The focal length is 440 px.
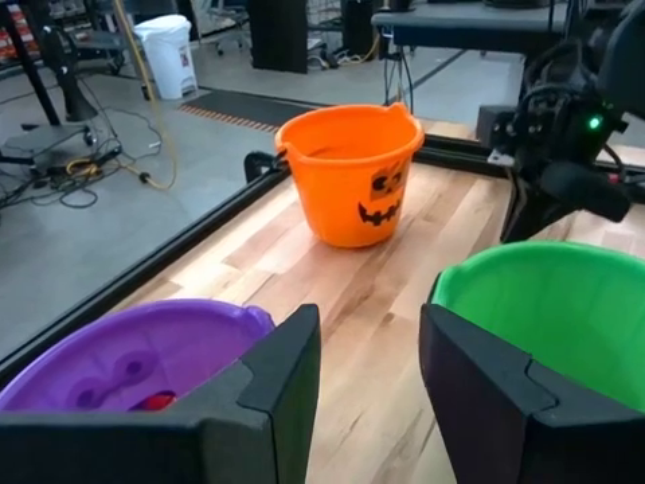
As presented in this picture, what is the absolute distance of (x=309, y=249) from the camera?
54.1 centimetres

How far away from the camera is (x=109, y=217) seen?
7.765ft

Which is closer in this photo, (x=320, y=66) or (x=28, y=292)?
(x=28, y=292)

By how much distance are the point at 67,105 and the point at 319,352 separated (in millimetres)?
4043

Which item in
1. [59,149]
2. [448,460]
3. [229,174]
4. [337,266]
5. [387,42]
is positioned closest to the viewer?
[448,460]

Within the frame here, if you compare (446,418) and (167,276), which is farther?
(167,276)

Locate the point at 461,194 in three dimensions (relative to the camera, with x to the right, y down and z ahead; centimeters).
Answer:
(19.8, -6.8, 61.5)

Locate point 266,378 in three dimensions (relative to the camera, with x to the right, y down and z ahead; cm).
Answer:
(-0.9, 2.1, 6.8)

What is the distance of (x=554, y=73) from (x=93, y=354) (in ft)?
1.358

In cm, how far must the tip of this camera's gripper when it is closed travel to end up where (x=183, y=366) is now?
23.2

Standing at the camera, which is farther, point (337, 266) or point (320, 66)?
point (320, 66)

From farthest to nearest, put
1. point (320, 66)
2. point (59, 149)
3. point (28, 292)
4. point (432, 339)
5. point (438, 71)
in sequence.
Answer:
1. point (320, 66)
2. point (438, 71)
3. point (59, 149)
4. point (28, 292)
5. point (432, 339)

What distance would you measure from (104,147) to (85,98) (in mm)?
691

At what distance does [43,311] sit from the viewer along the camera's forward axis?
5.870ft

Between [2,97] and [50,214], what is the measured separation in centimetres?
236.7

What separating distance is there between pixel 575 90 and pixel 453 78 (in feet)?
12.177

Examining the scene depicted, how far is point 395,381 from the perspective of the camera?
376mm

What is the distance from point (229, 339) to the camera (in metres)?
0.281

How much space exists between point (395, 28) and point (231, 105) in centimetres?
291.7

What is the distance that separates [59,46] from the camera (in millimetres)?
3087

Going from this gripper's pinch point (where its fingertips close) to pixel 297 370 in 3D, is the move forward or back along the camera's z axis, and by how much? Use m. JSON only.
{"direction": "back", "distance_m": 0.036}

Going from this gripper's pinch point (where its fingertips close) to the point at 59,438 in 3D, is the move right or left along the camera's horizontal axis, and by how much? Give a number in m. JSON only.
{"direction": "left", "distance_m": 0.034}

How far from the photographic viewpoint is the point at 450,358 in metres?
0.083

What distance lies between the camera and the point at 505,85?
3.474 meters

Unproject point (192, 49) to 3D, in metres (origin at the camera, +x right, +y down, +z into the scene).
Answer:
(-1.527, -2.273, 5.162)

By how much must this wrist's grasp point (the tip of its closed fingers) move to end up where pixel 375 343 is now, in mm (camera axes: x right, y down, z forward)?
(38, 76, 303)

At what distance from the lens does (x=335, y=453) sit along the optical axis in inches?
12.94
